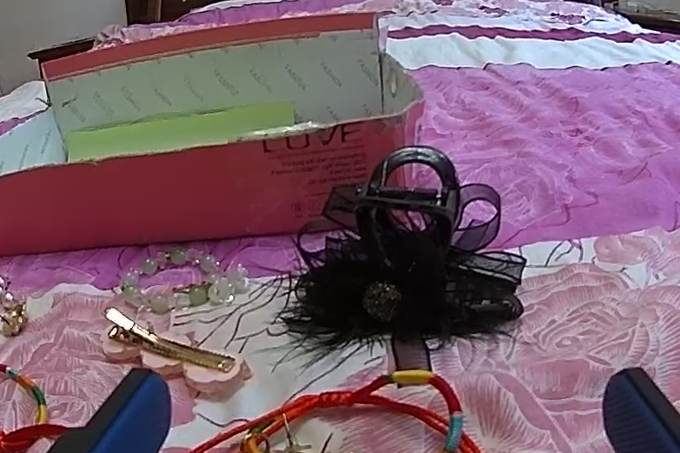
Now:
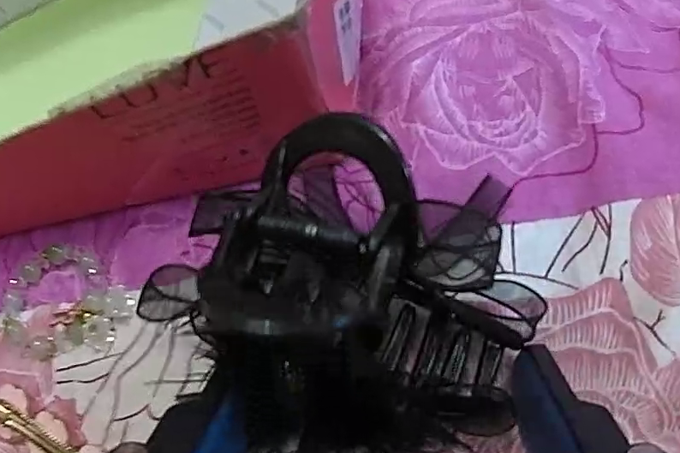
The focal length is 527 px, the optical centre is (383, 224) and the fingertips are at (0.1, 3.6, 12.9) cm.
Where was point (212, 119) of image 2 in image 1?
[335, 171]
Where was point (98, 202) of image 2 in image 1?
[220, 229]
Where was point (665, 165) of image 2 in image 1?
[612, 220]
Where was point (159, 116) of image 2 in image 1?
[304, 159]
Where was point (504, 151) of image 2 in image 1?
[511, 217]
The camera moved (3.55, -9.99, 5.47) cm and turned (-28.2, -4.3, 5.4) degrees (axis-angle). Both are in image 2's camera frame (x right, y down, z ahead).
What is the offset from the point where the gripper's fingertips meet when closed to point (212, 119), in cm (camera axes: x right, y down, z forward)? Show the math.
Match in image 1: (335, 171)
Lens distortion: small
Without the rotation = (335, 171) rotated by (28.2, 4.3, -5.4) degrees = (350, -125)
Parallax in y = -125 - 119 = -244 px
Pixels from centre = -125 - 224 = -349 px
Depth = (focal length * move down - pixels from centre * move ahead) / parallax = (527 * (-9.99) - (-349) * 5.47) / (-244) = (-5264.73 - (-1909.03)) / (-244) = -3355.7 / (-244) = 13.8 cm
Right of the camera ~ -4.7 cm
Down from the camera ~ -2.9 cm
From the fingertips = (right, down, depth) - fingertips = (-4.7, -2.9, 13.8) - (0.1, 3.6, 12.9) = (-4.8, -6.5, 0.9) cm
Between the fingers? no
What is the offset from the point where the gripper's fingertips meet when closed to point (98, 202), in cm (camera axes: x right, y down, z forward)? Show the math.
Match in image 1: (220, 229)
Lens distortion: noticeable, but triangulation still works here
Without the rotation = (220, 229) rotated by (28.2, 4.3, -5.4) degrees = (235, -33)
Parallax in y = -33 - 202 = -235 px
Pixels from centre = -33 - 224 = -257 px
Depth = (focal length * move down - pixels from centre * move ahead) / parallax = (527 * (-9.99) - (-257) * 5.47) / (-235) = (-5264.73 - (-1405.79)) / (-235) = -3858.94 / (-235) = 16.4 cm
Right of the camera ~ -9.9 cm
Down from the camera ~ -0.8 cm
From the fingertips = (right, down, depth) - fingertips = (-9.9, -0.8, 16.4) - (0.1, 3.6, 12.9) = (-10.0, -4.4, 3.5) cm
Between the fingers? no
